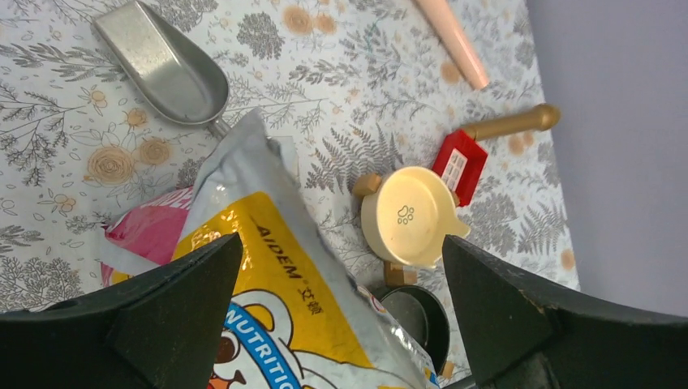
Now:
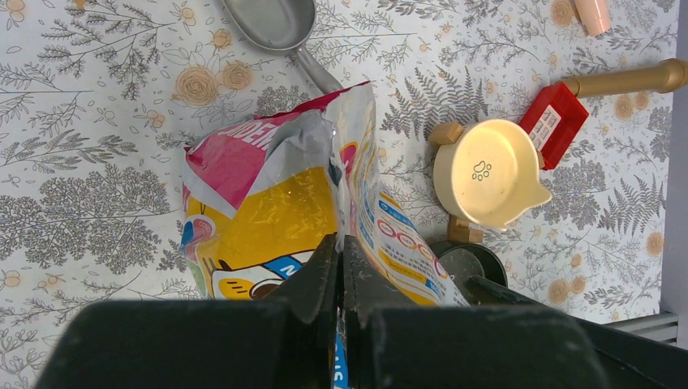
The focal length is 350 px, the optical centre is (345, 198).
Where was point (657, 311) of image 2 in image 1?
hidden
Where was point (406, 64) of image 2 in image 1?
[322, 126]
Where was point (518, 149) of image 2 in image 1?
[434, 191]
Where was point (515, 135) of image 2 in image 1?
[429, 179]
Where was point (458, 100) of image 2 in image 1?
[375, 153]
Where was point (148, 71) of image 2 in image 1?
[54, 155]
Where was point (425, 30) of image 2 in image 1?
[335, 95]
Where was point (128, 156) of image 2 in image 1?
[32, 245]
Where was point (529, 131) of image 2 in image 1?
[441, 174]
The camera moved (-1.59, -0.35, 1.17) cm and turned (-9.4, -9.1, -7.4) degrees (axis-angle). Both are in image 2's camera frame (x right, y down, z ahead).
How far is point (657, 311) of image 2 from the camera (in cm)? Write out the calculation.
Match in image 1: hidden, so can't triangulate
Depth by eye ≈ 59.6 cm
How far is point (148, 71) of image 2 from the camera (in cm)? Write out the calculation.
Match in image 1: (54, 155)
Lens distortion: small
Without the rotation = (54, 155) rotated by (9.4, 9.1, 7.4) degrees = (139, 71)
Disparity in x = 139 - 148 = -9 px, too small to triangulate
Depth by eye ≈ 33.8 cm
